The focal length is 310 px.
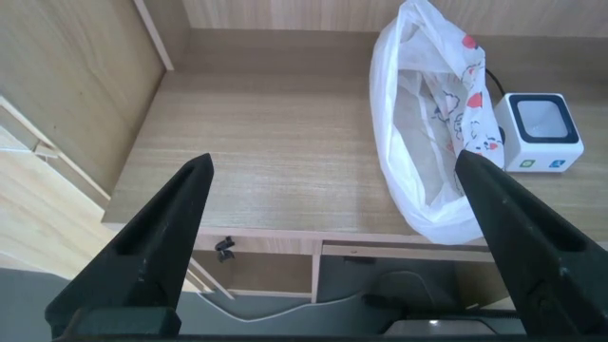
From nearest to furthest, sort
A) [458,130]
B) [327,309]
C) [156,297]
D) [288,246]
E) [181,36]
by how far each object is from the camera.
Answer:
[156,297], [458,130], [288,246], [181,36], [327,309]

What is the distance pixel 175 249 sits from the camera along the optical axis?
0.306 ft

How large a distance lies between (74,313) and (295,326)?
105.6 cm

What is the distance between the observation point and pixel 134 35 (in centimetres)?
52.7

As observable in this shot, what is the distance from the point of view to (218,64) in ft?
2.060

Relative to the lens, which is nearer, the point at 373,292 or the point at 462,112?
the point at 462,112

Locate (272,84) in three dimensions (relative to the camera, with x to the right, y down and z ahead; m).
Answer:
(-0.057, -0.180, 0.597)

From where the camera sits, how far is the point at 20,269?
3.804 ft

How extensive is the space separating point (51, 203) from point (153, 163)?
179mm

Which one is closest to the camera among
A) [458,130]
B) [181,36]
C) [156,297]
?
[156,297]

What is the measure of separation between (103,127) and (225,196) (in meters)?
0.217

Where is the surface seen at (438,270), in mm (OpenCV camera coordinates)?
(483, 323, 1116)

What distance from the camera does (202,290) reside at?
1009 millimetres

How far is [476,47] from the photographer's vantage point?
500 mm

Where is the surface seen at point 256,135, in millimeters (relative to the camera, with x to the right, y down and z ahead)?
(-76, -73, 530)

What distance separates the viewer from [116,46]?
48.7 centimetres

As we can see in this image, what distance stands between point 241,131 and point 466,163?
45.0 centimetres

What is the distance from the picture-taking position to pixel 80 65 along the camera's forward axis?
1.393ft

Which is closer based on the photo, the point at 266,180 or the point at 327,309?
the point at 266,180

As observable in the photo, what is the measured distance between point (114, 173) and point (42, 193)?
0.101m

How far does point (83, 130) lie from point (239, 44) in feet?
1.169

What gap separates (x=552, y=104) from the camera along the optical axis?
0.482 m

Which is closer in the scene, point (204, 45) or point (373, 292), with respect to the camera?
point (204, 45)
